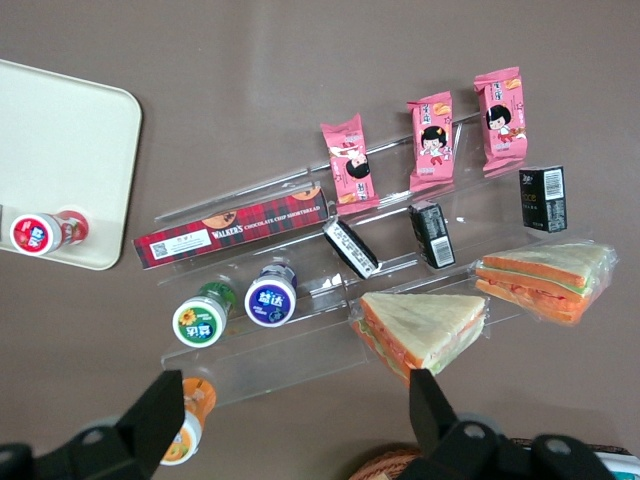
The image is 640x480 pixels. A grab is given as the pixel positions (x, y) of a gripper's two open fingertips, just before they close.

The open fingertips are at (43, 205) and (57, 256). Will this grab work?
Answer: Yes

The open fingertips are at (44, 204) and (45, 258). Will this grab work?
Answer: Yes

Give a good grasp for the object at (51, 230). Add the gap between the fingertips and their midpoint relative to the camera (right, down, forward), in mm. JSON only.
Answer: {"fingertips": [[38, 205], [55, 258]], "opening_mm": 75, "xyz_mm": [-376, -11, 517]}

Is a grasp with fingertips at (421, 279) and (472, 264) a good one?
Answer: No

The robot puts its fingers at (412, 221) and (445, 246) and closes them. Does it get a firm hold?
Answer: No

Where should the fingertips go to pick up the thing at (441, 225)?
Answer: [[409, 240], [449, 227]]

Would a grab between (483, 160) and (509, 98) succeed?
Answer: No

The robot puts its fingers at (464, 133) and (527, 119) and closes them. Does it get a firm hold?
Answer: Yes

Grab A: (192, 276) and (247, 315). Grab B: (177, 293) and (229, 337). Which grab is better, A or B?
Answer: B

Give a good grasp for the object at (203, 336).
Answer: [[178, 295], [230, 335]]

